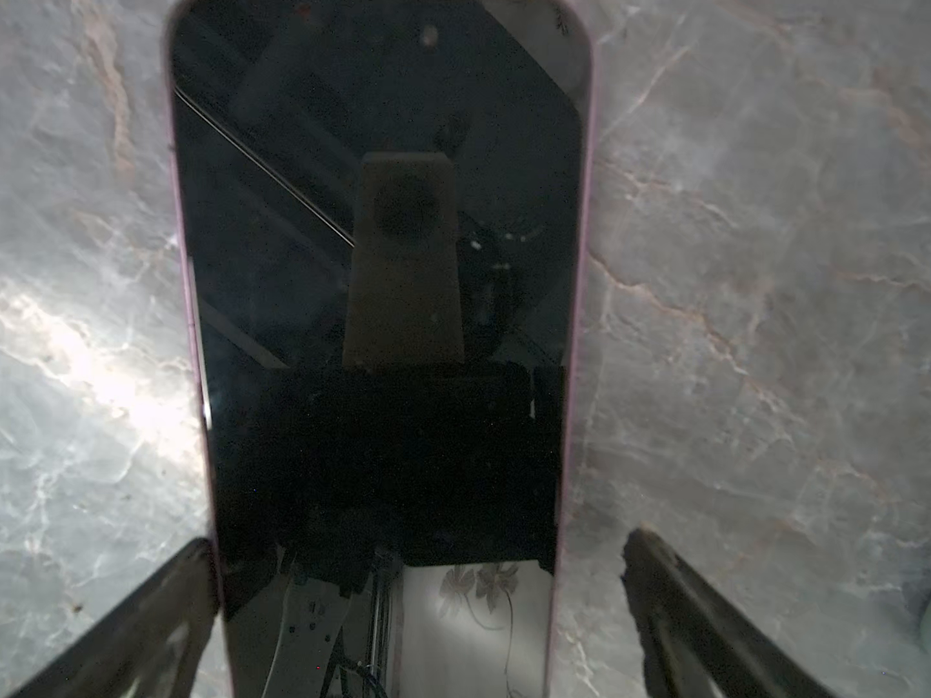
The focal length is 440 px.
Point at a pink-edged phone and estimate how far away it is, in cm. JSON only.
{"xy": [379, 109], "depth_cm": 8.1}
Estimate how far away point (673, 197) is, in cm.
8.8
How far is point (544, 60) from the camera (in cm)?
8.1
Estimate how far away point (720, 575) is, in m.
0.11
